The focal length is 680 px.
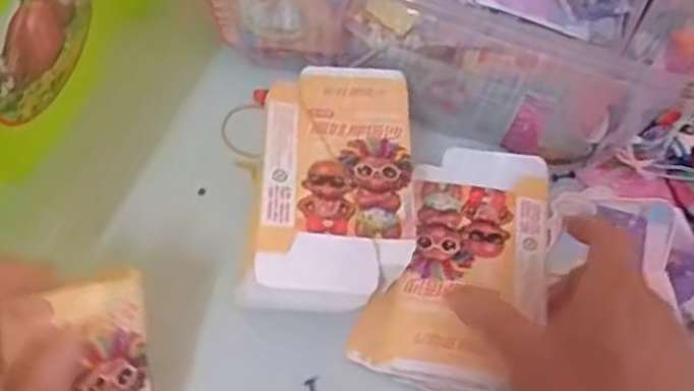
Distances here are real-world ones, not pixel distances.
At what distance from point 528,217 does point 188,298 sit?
0.665ft

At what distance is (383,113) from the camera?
40.4cm

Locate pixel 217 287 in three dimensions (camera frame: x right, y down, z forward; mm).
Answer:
(-74, 53, 392)

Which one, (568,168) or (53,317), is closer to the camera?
(53,317)

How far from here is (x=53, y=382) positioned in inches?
11.26

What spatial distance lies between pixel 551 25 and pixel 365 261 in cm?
23.5

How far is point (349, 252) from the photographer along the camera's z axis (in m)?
0.358

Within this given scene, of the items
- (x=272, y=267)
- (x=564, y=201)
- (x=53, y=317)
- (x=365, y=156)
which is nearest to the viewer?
(x=53, y=317)

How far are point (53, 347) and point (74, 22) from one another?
0.196m

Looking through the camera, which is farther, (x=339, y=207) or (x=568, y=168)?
(x=568, y=168)

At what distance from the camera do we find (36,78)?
0.375 metres

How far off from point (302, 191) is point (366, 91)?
0.086 meters

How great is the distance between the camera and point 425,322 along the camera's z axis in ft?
1.218

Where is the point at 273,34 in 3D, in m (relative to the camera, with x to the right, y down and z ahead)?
(-0.048, -0.105, 0.445)

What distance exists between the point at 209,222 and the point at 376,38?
0.527ft

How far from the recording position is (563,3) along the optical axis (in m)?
0.488

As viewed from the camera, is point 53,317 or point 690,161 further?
point 690,161

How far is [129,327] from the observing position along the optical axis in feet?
1.062

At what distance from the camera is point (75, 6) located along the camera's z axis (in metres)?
0.384

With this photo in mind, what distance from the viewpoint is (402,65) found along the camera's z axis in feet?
1.374

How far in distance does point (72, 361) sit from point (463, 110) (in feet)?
0.890

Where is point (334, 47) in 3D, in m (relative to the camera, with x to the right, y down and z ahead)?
(-0.008, -0.093, 0.431)

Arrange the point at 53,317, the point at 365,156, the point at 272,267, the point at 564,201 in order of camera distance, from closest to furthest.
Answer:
1. the point at 53,317
2. the point at 272,267
3. the point at 365,156
4. the point at 564,201
